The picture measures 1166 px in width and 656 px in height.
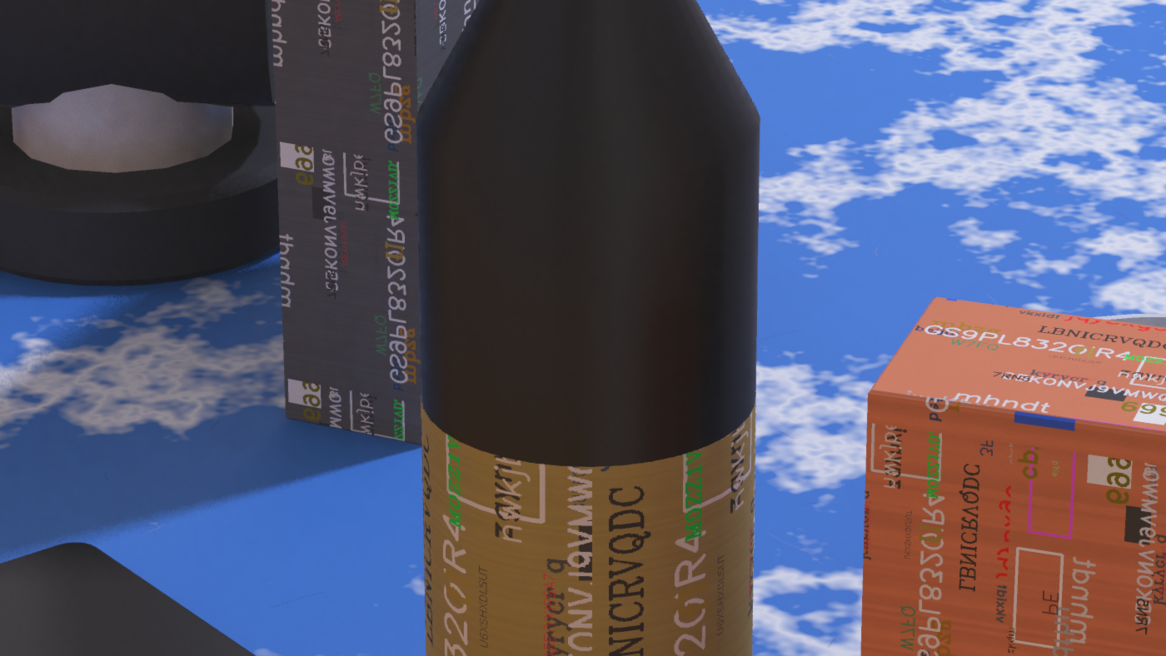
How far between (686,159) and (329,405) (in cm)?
42.6

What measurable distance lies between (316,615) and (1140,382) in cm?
41.5

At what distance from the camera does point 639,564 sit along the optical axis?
108.8 centimetres

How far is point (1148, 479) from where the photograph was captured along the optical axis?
3.173 ft

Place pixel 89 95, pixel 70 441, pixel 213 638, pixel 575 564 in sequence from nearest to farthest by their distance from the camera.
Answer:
pixel 575 564 < pixel 213 638 < pixel 70 441 < pixel 89 95

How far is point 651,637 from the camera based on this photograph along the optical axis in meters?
1.098

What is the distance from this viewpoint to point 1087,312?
154.8 centimetres

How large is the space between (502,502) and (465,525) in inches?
0.65

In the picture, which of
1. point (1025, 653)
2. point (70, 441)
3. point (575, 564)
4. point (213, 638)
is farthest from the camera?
point (70, 441)

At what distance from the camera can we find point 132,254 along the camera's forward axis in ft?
5.131

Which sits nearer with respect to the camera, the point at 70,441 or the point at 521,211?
the point at 521,211

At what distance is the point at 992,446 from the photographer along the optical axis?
977 millimetres

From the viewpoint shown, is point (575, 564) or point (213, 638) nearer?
point (575, 564)

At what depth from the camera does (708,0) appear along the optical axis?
1.861 metres

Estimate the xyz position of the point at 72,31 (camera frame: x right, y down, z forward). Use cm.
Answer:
(-18.6, -10.8, 154.8)

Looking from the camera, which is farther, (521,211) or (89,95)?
(89,95)

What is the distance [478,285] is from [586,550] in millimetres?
75

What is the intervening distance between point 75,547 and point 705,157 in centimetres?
37.8

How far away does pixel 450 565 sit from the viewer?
1.107 metres

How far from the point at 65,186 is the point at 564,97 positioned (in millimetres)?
557

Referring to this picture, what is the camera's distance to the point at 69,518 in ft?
4.581

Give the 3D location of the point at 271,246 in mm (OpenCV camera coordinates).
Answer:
(-117, -31, 1594)

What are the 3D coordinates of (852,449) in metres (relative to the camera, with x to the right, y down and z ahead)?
(0.092, 0.041, 1.442)
